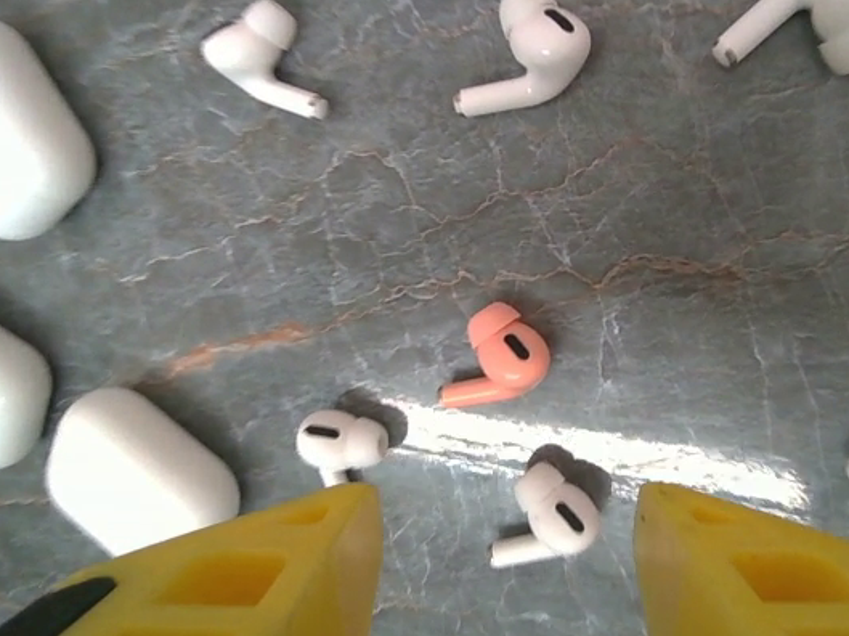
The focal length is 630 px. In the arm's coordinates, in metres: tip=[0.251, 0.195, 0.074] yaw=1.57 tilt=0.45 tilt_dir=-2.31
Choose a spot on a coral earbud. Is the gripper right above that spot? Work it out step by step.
Coral earbud: at (503, 352)
Spot straight below the gripper: (591, 387)
Error right in the picture ~ -0.017 m
Error up in the picture ~ 0.010 m
Picture right, in the arm's axes = (cos(yaw), sin(yaw)) = (cos(1.57), sin(1.57)) = (0.001, 1.000)
Picture up, in the arm's axes = (-sin(yaw), cos(yaw)) = (-1.000, 0.001)
Move = error right * picture right + error up * picture up = -0.017 * (0.001, 1.000) + 0.010 * (-1.000, 0.001) = (-0.010, -0.017) m
Goal = tip + move = (0.251, 0.195) + (-0.010, -0.017) = (0.241, 0.178) m
Distance to move = sqrt((-0.010)**2 + (-0.017)**2) = 0.01972 m
Lined up (within 0.02 m)? 0.01972 < 0.02, so yes
